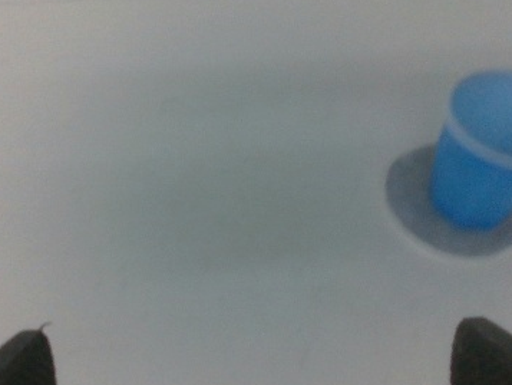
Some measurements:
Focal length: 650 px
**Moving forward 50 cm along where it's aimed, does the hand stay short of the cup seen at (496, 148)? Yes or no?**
No.

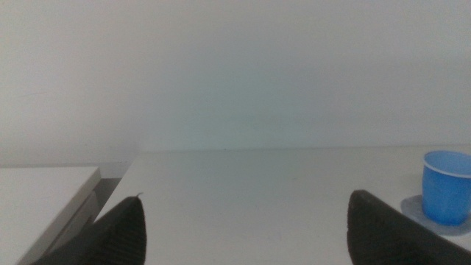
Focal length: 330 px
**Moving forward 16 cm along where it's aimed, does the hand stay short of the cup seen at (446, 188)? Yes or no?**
Yes.

